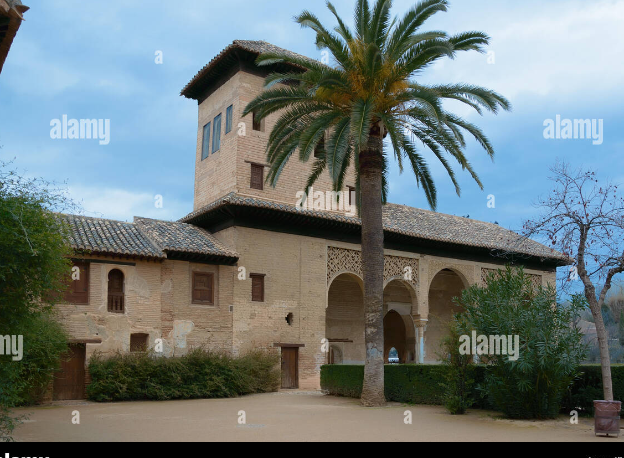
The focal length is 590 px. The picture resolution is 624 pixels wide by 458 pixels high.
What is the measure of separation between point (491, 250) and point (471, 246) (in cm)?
277

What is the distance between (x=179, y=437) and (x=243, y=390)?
938cm

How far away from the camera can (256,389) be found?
19608mm

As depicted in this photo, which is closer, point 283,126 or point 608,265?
point 608,265

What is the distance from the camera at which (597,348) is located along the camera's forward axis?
49.0m

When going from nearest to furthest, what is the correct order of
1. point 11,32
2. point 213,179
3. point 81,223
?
point 11,32 → point 81,223 → point 213,179

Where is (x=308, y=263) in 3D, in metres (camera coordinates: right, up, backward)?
(-0.15, -1.33, -22.43)

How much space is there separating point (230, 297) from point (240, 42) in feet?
31.3

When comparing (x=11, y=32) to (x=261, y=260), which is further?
(x=261, y=260)

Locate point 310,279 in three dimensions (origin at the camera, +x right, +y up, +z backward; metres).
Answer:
(-0.06, -1.93, -22.48)

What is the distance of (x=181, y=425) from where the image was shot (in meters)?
11.6

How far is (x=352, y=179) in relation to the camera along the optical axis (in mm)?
25335

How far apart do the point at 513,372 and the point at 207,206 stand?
1335 cm

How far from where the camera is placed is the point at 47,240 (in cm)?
759

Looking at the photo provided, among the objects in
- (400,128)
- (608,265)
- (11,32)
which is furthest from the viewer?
(400,128)

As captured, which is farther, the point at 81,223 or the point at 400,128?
the point at 81,223

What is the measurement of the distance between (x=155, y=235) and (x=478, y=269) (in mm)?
15398

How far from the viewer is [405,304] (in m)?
29.5

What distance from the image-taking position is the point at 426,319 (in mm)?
24856

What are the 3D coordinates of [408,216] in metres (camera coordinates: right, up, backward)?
(4.60, 0.61, -27.88)

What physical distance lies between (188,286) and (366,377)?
745 cm

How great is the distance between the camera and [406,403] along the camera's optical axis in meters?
16.1

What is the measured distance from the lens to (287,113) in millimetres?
16325
